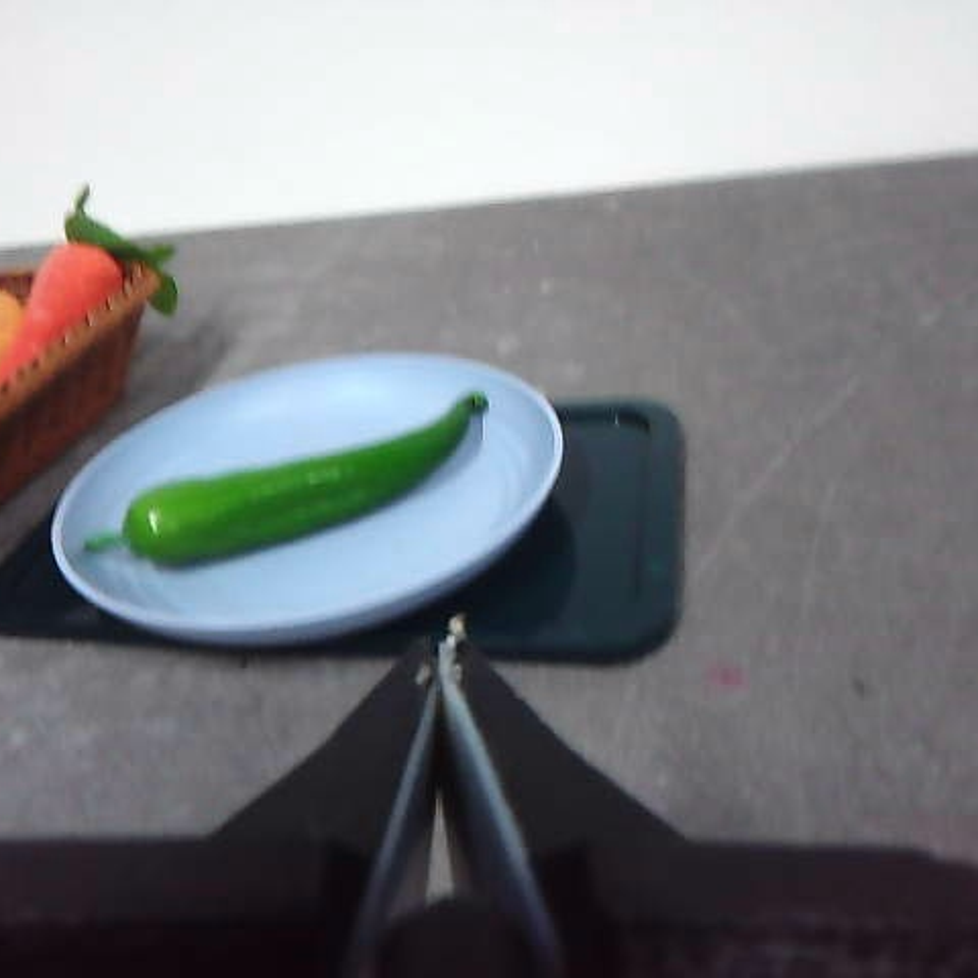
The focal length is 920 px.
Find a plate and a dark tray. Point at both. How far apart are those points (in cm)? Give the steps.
Plate: pixel (353, 575), depth: about 34.0 cm
Dark tray: pixel (583, 589), depth: about 32.2 cm
Difference in the image plane: about 8.3 cm
Depth difference = 34.0 - 32.2 = 1.8 cm
Total distance = sqrt(difference in the image plane^2 + depth difference^2) = sqrt(8.3^2 + 1.8^2) = 8.5 cm
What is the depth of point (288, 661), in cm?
31.8
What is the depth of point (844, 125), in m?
0.658
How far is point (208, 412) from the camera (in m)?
0.422
